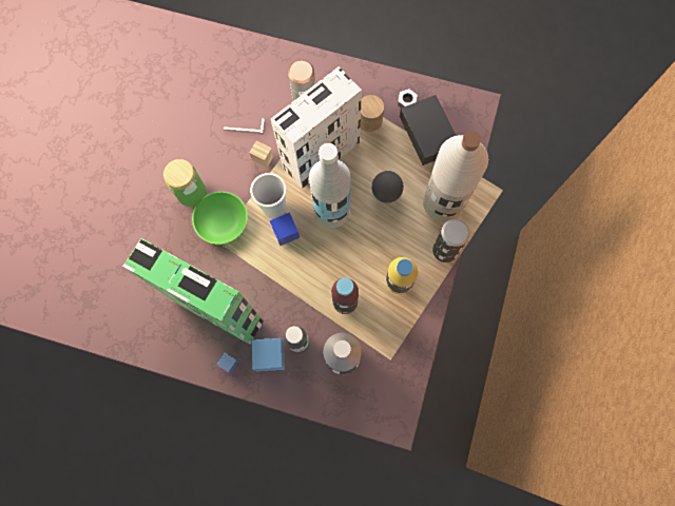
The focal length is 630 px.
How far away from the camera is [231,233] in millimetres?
1309

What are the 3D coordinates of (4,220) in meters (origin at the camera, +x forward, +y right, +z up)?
(1.332, -0.707, 0.068)

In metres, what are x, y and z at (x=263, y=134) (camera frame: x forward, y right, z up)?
(1.375, -0.163, 0.260)

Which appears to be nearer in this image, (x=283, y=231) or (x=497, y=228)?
(x=283, y=231)

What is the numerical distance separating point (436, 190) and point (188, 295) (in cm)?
50.3

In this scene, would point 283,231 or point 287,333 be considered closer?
point 287,333

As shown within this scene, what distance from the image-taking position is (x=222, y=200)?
4.343 feet

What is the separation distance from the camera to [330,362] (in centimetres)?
113.5

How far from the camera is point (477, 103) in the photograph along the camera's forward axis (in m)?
1.386

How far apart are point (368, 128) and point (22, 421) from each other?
1.516 m

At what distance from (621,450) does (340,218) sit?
0.649 meters

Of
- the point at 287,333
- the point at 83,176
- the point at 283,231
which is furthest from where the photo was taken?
the point at 83,176

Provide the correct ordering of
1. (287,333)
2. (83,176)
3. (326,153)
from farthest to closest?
(83,176)
(287,333)
(326,153)

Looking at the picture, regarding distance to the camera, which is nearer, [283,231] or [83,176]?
[283,231]

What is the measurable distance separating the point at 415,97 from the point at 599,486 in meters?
0.842

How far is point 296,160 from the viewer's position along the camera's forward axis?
119.4 centimetres

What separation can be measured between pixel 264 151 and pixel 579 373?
30.17 inches

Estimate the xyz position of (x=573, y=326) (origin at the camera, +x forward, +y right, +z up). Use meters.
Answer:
(1.302, 0.490, -0.152)

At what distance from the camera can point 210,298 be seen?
3.197 feet

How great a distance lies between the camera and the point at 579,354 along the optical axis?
121.4cm

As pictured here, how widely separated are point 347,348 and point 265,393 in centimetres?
23.1

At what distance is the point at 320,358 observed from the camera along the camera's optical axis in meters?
1.247

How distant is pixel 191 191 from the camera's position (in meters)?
1.256
